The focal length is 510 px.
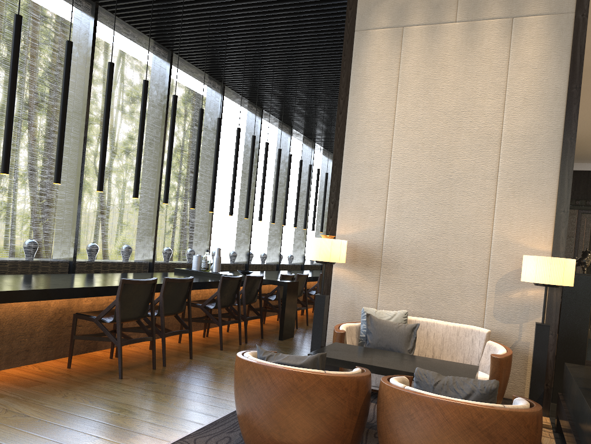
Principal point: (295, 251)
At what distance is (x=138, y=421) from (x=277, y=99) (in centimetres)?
751

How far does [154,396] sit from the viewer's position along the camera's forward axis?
3838mm

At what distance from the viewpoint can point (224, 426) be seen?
3.35m

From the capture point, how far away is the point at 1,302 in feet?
12.2

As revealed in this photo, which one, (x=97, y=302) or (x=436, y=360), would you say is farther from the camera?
(x=97, y=302)

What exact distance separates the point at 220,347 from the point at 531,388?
3.15 meters

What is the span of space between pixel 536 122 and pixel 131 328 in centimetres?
415

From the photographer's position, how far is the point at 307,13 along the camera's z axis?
5957mm

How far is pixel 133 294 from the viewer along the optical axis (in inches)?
172

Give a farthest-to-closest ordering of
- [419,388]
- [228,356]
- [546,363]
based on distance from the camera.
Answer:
1. [228,356]
2. [546,363]
3. [419,388]

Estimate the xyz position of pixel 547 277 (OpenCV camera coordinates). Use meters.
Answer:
(1.91, 0.19, 3.87)

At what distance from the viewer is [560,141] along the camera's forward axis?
4.29 m

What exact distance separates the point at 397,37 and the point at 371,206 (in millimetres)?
1616

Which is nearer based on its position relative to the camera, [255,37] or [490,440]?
[490,440]

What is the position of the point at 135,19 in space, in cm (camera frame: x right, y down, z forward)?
(-205, -298, 657)

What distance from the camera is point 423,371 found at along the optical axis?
2434 mm

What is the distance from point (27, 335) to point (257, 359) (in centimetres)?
264

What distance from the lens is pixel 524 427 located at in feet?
7.48

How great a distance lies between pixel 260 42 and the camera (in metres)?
7.01

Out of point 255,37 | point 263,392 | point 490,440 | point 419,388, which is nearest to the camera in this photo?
point 490,440

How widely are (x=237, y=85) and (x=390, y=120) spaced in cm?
480

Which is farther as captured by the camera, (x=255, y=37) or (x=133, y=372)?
(x=255, y=37)

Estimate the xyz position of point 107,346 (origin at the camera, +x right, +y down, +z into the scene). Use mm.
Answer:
(-1924, 958, 5232)
